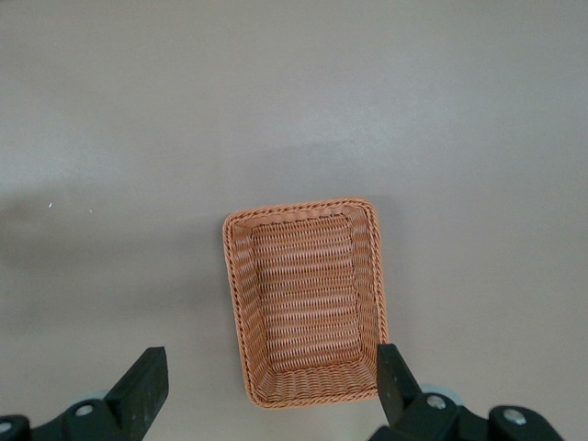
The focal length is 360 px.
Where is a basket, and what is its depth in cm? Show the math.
Position in the image: (305, 261)
Edges: (297, 204), (320, 403)
Size in pixels = √((320 − 297)² + (403 − 204)²) = 200 px
Real size ≈ 33.6 cm
Distance from the camera = focal length × real size ÷ size in pixels = 360 × 33.6 ÷ 200 = 60.5 cm
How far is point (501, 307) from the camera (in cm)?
62.4
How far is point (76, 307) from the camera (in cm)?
64.3
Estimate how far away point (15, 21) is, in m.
0.58
